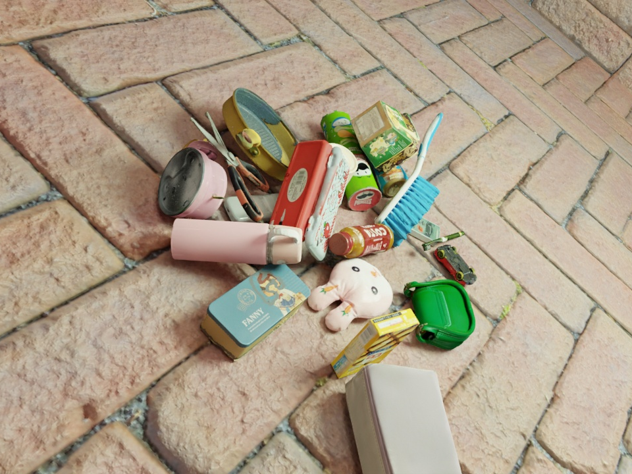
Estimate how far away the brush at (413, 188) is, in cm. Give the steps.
Opposite edges: (442, 113), (378, 223)
Real span across the view ≈ 26.9 cm
Apparent span = √((442 - 378)² + (223 - 113)²) = 127 px
Focal length ≈ 600 px
Distance from the camera = focal length × real span / apparent span = 600 × 26.9 / 127 = 127.1 cm
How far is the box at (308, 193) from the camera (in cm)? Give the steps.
Opposite edges: (336, 143), (294, 262)
Real span across the view ≈ 22.1 cm
Apparent span = √((336 - 294)² + (262 - 143)²) = 126 px
Distance from the camera = focal length × real span / apparent span = 600 × 22.1 / 126 = 105.2 cm
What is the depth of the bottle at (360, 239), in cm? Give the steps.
Opposite edges: (328, 245), (393, 237)
Real span across the view ≈ 12.1 cm
Apparent span = √((393 - 328)² + (245 - 237)²) = 65 px
Distance from the camera = focal length × real span / apparent span = 600 × 12.1 / 65 = 111.7 cm
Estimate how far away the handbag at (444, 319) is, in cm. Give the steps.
Opposite edges: (405, 285), (472, 332)
Real span across the view ≈ 15.4 cm
Apparent span = √((472 - 405)² + (332 - 285)²) = 82 px
Distance from the camera = focal length × real span / apparent span = 600 × 15.4 / 82 = 112.7 cm
